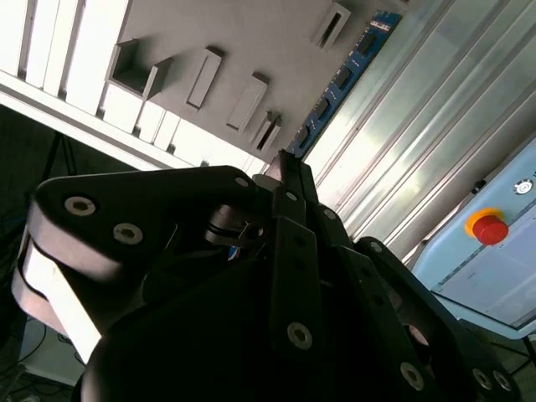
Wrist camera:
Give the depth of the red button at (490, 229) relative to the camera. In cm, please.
31.9

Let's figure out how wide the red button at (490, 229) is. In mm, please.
27

